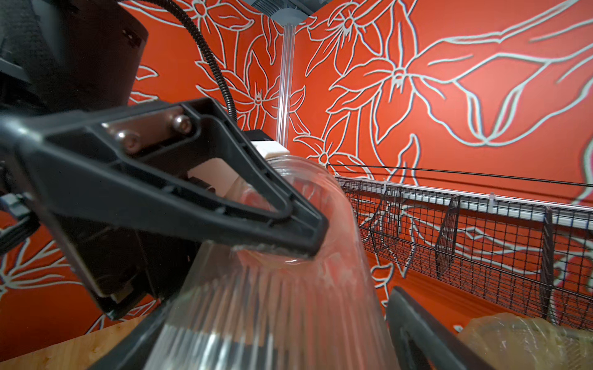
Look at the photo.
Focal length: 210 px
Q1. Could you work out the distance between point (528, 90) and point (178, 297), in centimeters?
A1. 56.1

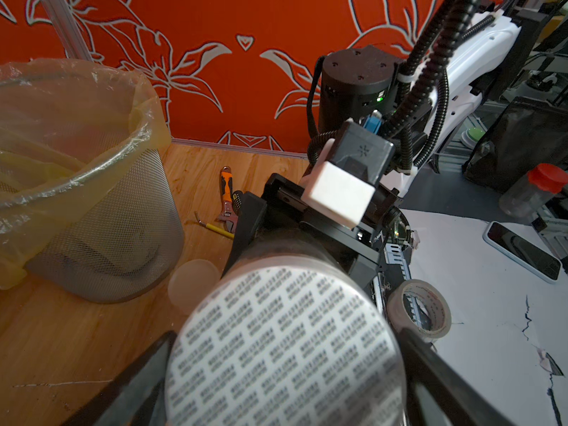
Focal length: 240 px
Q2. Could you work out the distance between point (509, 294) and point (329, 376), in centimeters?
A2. 63.9

